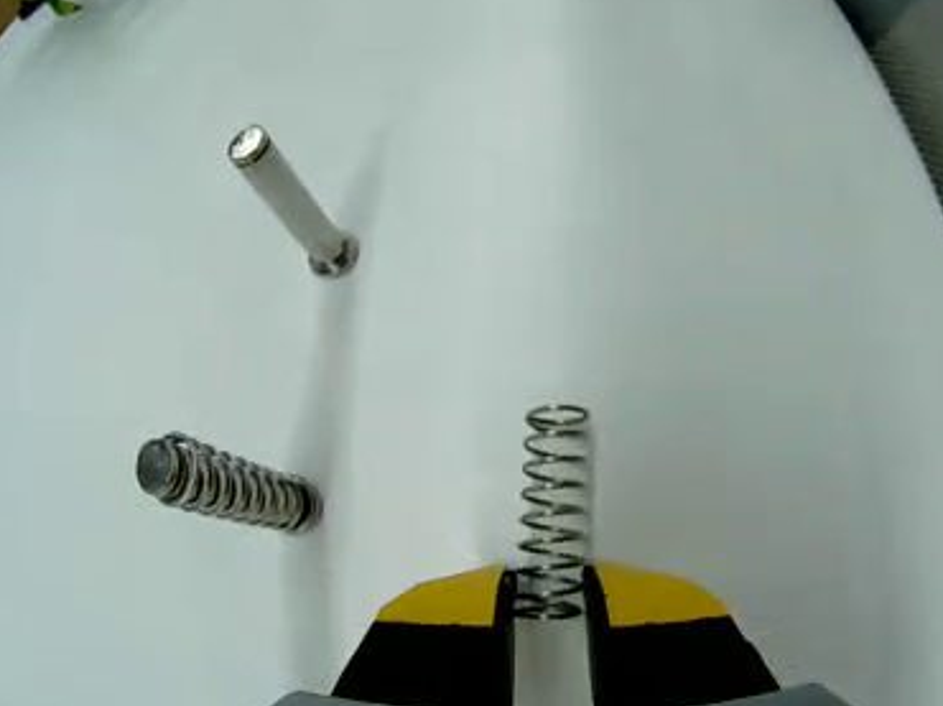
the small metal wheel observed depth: Small metal wheel not visible.
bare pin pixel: (x=294, y=202)
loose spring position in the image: (x=554, y=488)
